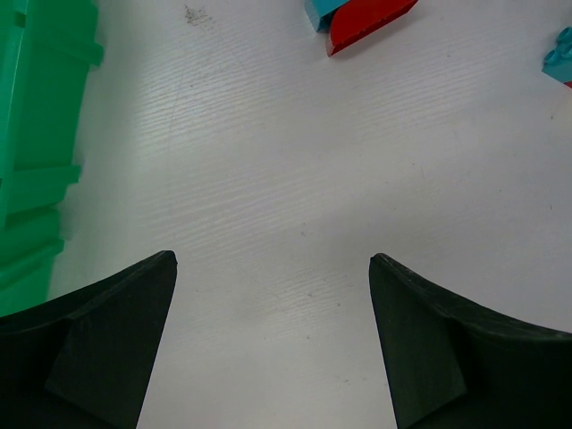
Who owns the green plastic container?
Can't tell from the photo
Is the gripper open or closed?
Open
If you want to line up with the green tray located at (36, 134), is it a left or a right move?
left
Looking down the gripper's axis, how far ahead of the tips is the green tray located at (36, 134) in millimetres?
95
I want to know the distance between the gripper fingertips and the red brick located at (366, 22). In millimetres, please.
166
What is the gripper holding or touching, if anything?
Nothing between its fingers
